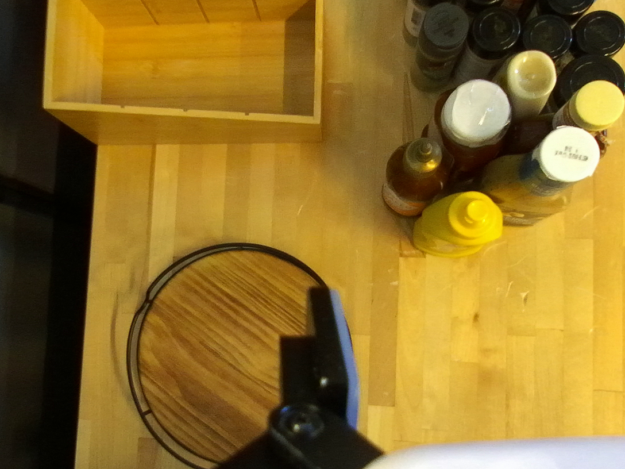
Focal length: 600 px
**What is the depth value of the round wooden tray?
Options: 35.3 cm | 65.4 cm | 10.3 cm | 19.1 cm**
65.4 cm

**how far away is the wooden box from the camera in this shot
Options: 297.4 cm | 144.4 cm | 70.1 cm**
70.1 cm

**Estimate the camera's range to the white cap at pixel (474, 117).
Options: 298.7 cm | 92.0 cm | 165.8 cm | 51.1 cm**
51.1 cm

